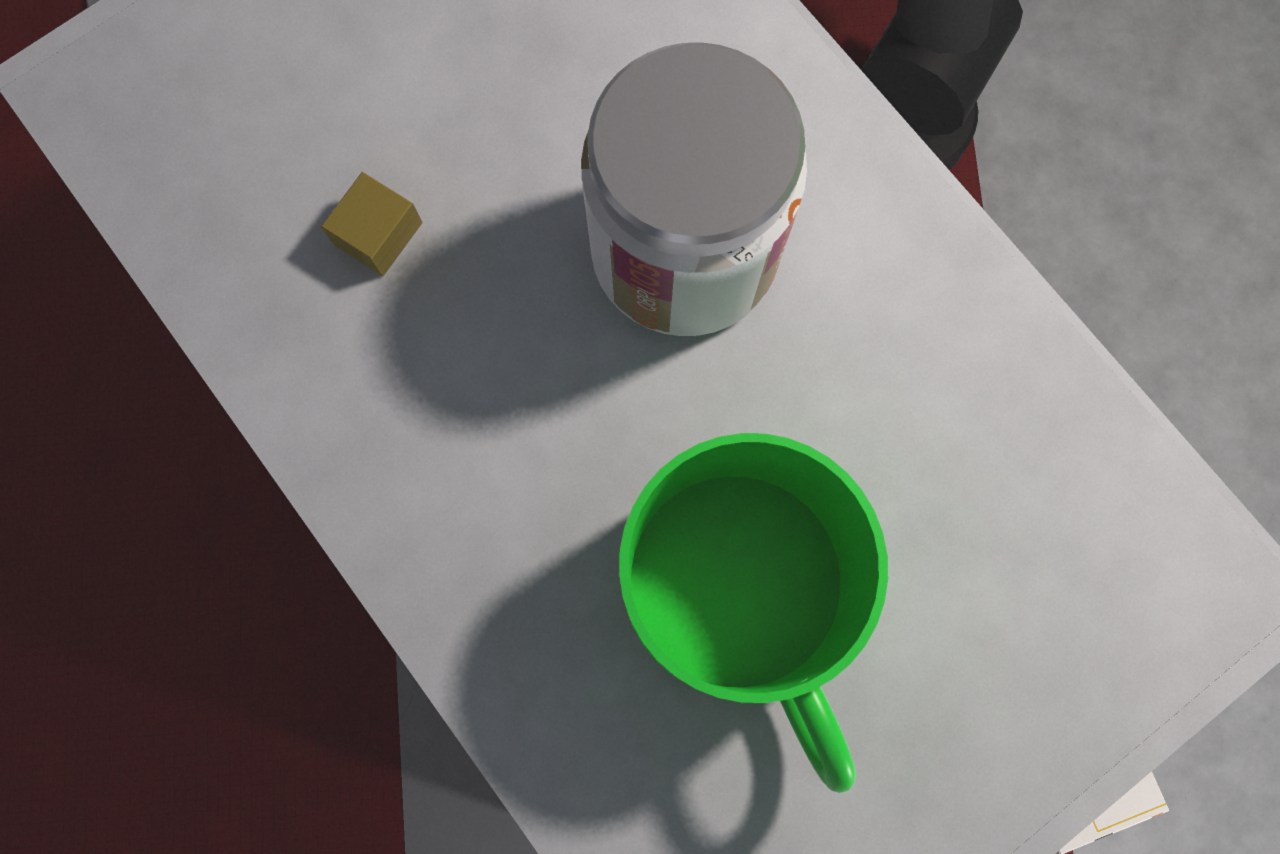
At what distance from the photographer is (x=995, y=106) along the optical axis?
1.661 meters

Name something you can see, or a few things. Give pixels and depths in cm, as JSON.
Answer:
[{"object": "block", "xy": [372, 223], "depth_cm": 44.0}]

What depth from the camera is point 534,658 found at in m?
0.427

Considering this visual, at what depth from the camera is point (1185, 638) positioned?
42.8 centimetres

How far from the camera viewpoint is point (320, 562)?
918 mm

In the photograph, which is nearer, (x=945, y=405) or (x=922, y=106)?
(x=945, y=405)

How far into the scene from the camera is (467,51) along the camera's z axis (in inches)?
18.82

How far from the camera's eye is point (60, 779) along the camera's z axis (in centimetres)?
88.4

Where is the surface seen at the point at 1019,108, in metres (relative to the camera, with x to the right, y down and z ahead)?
(0.561, -0.471, 1.661)

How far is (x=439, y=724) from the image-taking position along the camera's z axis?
2.925ft

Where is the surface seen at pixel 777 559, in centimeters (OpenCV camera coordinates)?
(5.3, 5.1, 43.0)

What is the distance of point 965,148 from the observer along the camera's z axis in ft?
3.138

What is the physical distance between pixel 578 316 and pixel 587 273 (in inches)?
0.73

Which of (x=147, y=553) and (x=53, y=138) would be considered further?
(x=147, y=553)

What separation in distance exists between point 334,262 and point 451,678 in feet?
0.572

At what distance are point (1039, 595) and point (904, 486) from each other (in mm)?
65

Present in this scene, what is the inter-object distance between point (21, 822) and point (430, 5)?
74.3cm

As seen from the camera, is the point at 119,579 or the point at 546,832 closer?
the point at 546,832
